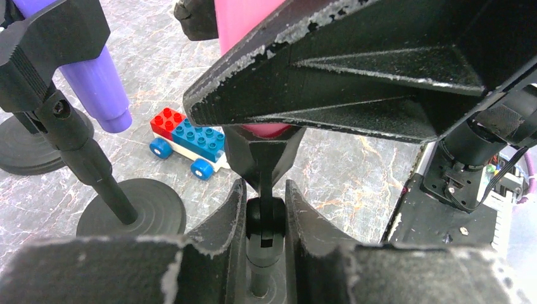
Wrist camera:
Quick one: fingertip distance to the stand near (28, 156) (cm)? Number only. 33.8
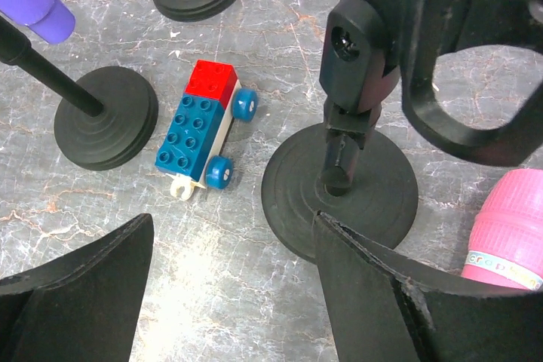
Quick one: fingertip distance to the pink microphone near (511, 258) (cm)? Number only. 16.9
